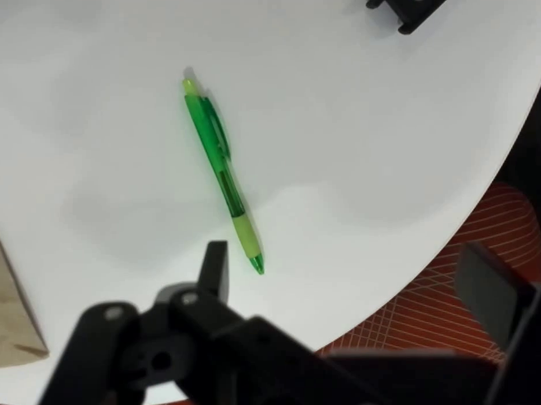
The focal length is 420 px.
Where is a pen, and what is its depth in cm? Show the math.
Pixel: (221, 171)
Edge pixels: (186, 69), (264, 267)
Size in pixels = √((264 − 186)² + (267 − 69)²) = 213 px
Actual size ≈ 13.9 cm
Depth = focal length × actual size ÷ size in pixels = 420 × 13.9 ÷ 213 = 27.4 cm
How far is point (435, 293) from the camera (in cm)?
64.7
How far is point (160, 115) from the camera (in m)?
0.254
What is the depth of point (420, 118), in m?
0.263
